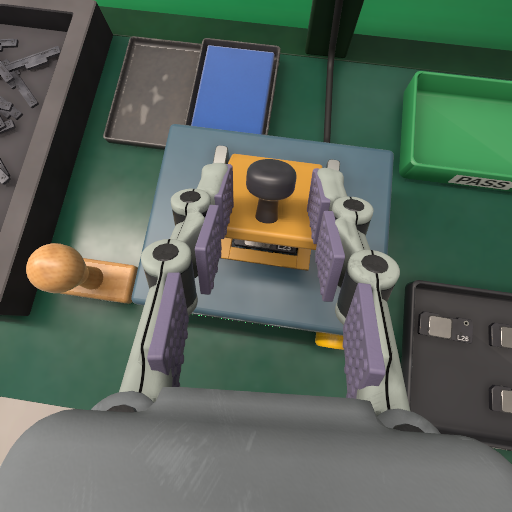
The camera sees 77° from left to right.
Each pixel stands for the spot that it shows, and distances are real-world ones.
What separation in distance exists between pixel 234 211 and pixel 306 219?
0.116ft

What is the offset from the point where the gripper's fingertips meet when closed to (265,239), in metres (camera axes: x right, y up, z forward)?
(-0.002, -0.013, 0.010)

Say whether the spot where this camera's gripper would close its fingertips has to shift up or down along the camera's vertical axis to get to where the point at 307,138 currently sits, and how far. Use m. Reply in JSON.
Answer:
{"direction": "up", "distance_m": 0.086}

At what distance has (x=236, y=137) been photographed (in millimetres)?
226

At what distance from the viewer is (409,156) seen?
262 millimetres

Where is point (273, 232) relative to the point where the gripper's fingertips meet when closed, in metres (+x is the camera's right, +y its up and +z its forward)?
(0.002, -0.009, 0.008)

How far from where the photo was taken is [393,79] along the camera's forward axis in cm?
30.3

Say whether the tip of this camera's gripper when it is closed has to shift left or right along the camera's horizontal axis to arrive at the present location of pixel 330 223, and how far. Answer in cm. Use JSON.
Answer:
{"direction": "right", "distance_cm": 2.0}

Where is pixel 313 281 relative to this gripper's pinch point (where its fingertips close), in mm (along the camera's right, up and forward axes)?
(30, -36, 65)

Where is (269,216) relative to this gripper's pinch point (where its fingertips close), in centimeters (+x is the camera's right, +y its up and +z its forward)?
(0.0, -0.2, 1.1)

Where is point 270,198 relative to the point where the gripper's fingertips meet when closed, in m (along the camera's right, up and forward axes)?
(0.000, 0.004, -0.001)

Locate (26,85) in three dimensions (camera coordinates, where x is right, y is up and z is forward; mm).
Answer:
(-207, 154, 291)

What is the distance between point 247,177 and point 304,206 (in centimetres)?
4.0

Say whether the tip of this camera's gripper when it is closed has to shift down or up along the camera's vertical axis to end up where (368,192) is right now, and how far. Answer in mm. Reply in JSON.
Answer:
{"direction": "up", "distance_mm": 22}

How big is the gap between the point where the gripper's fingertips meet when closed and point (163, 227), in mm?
100

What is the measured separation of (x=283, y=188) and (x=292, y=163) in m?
0.079

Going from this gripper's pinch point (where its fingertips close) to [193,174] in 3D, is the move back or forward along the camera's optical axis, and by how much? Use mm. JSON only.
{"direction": "forward", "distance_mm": 82}

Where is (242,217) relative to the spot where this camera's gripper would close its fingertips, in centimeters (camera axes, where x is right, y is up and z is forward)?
(-1.3, -0.2, 1.6)

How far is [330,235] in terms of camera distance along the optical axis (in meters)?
0.108

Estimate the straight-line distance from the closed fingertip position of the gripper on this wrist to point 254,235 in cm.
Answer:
1.6
